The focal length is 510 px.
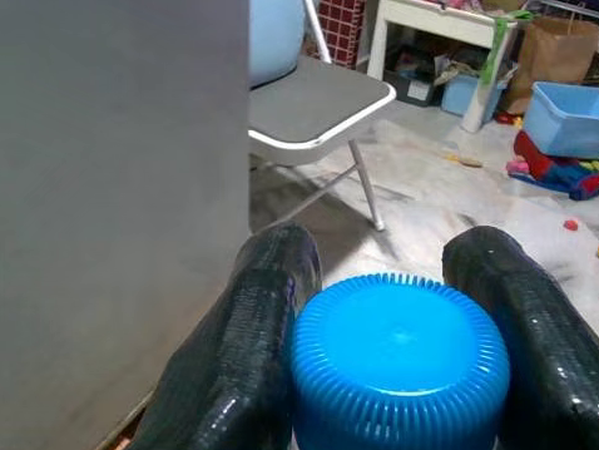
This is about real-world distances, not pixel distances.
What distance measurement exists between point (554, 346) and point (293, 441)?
37 millimetres

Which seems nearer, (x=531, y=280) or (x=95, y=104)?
(x=531, y=280)

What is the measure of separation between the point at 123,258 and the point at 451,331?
552 millimetres

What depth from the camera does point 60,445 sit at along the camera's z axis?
0.610 meters

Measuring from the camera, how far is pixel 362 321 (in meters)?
0.071

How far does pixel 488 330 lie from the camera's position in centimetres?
6.8

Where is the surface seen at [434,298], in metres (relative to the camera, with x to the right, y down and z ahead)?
(0.020, 0.011, 0.074)

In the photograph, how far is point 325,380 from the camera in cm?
6.3

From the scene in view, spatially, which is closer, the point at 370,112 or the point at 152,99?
the point at 152,99

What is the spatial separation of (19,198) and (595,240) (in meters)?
1.488

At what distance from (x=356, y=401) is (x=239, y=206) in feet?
2.347

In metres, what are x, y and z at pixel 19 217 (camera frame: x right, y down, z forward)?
(-0.233, -0.006, 0.441)

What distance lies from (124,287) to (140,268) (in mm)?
28

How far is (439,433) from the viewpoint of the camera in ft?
0.191

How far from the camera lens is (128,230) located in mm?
566

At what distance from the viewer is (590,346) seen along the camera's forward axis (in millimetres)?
60

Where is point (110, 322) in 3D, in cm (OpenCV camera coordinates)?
(-21.5, 11.2, 59.9)

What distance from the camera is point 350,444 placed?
0.201 ft

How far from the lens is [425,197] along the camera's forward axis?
1.514 m

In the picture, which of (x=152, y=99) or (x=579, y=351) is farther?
(x=152, y=99)

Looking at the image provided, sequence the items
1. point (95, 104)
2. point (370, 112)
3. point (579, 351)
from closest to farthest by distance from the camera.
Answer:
point (579, 351) < point (95, 104) < point (370, 112)

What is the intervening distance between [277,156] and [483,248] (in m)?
0.844

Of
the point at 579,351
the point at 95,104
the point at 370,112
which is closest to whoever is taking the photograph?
the point at 579,351
